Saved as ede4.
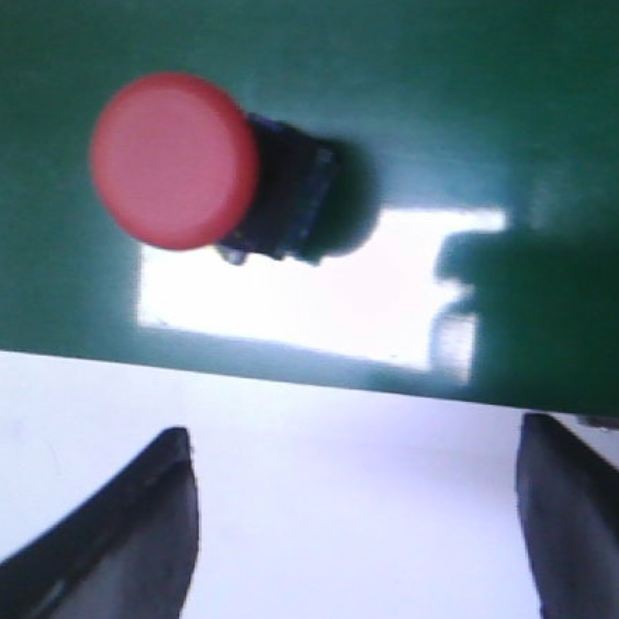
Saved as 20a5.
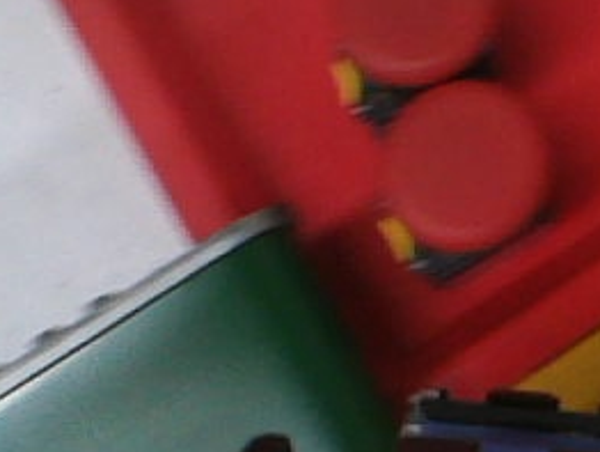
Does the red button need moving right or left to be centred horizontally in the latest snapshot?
left
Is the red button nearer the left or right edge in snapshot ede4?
left
